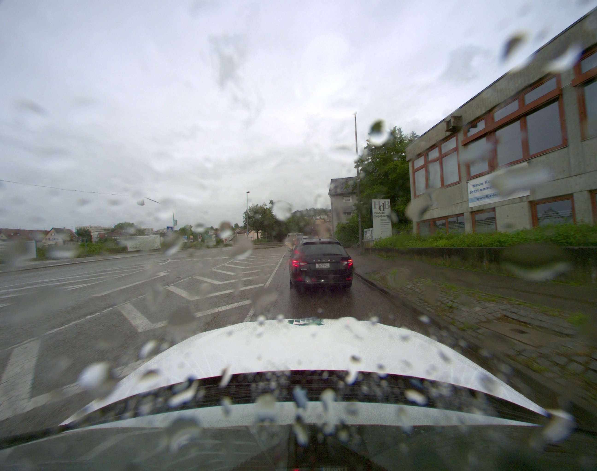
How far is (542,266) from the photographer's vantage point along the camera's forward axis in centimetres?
554

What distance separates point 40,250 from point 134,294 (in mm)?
29990

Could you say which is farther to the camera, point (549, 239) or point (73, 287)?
point (73, 287)

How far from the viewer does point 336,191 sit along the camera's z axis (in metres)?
33.4

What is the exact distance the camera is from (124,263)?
13620 millimetres

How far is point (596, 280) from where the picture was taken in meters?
4.62

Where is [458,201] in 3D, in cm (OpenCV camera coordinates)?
(762, -159, 1090)

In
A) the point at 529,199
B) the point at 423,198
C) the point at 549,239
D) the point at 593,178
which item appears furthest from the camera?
the point at 423,198

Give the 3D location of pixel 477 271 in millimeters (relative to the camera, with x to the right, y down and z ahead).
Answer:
(5474, 1161, 6993)

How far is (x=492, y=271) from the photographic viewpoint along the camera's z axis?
6.72 m

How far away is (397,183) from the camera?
16.9 m

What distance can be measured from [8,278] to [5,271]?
3.00 metres

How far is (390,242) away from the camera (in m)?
12.6

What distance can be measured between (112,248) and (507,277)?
34.5 metres

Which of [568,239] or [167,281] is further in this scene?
[167,281]

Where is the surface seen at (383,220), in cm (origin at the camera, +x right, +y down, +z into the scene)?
(556, -92, 1547)

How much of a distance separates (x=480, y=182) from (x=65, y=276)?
1855 cm

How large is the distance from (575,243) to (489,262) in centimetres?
196

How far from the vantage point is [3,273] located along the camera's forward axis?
10462 mm

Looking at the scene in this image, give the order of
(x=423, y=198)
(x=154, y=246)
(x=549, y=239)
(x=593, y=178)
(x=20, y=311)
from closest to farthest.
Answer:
1. (x=20, y=311)
2. (x=549, y=239)
3. (x=593, y=178)
4. (x=423, y=198)
5. (x=154, y=246)

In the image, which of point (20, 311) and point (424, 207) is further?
point (424, 207)

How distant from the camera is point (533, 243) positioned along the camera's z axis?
5860mm

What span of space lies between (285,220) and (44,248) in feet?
134
